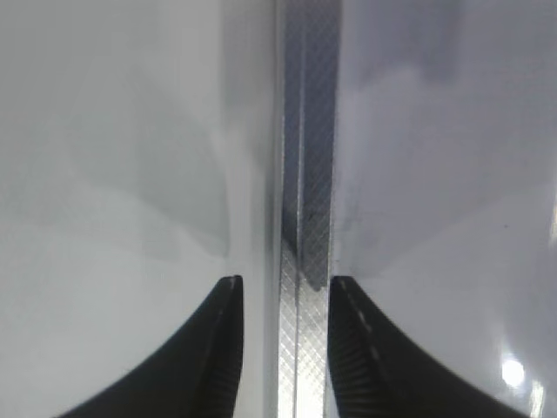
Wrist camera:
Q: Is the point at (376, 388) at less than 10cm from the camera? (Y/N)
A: Y.
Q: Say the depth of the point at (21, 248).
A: 13.1cm.
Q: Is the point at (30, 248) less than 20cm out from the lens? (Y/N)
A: Y.
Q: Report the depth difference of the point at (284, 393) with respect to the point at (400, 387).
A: 7.1cm.
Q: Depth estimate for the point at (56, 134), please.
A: 12.5cm.
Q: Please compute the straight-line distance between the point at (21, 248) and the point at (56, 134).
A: 3.7cm.
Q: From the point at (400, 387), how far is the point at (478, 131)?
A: 9.1cm.
